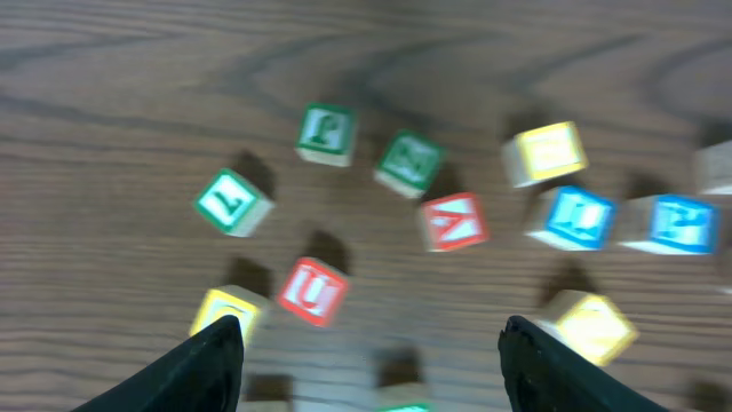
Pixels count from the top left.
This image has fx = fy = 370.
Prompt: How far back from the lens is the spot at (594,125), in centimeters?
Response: about 25.5cm

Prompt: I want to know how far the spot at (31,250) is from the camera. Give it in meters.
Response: about 0.247m

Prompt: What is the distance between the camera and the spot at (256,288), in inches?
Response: about 9.6in

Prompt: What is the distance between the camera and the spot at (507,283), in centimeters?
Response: about 24.2cm

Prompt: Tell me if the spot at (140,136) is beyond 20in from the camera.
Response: no

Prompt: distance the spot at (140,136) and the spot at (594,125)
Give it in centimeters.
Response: about 31.5cm

